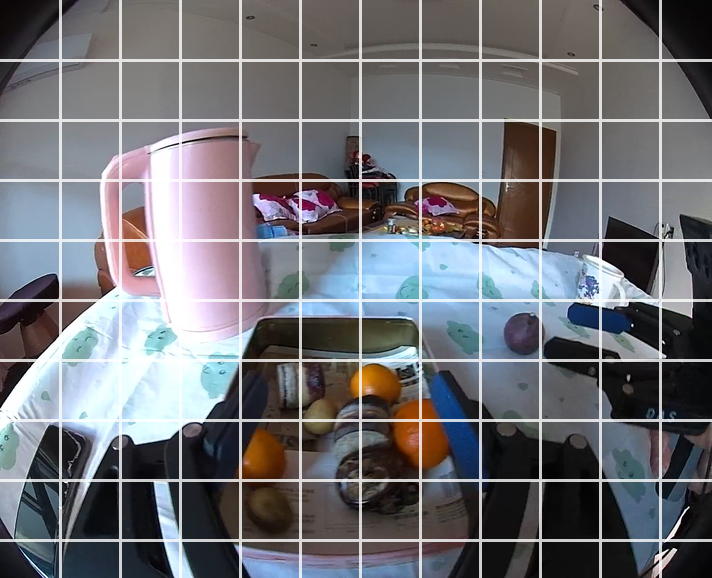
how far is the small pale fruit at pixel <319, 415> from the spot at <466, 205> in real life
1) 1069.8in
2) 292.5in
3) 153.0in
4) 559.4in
3) 153.0in
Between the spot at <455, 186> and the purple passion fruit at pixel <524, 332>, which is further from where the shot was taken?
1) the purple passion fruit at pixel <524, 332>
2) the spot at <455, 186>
2) the spot at <455, 186>
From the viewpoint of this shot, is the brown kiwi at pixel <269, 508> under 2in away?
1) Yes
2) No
2) No
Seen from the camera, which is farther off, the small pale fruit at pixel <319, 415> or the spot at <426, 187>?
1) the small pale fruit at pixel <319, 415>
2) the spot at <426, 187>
2) the spot at <426, 187>
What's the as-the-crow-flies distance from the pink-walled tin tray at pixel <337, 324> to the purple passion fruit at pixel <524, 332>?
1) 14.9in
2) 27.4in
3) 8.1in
3) 8.1in
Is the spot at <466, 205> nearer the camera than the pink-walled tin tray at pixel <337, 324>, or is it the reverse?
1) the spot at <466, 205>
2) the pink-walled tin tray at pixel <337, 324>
2) the pink-walled tin tray at pixel <337, 324>
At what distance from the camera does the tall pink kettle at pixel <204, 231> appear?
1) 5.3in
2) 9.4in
2) 9.4in
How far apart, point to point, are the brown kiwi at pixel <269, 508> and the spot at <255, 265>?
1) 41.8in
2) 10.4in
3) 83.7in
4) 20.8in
2) 10.4in
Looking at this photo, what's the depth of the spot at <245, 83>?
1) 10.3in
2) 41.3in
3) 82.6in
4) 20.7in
3) 82.6in
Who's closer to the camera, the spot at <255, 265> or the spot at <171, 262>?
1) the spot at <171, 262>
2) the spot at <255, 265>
1) the spot at <171, 262>
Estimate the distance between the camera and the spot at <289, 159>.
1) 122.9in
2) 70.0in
1) 122.9in
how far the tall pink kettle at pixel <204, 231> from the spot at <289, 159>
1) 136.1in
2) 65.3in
1) 136.1in
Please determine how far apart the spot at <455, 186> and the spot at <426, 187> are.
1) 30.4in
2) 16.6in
2) 16.6in
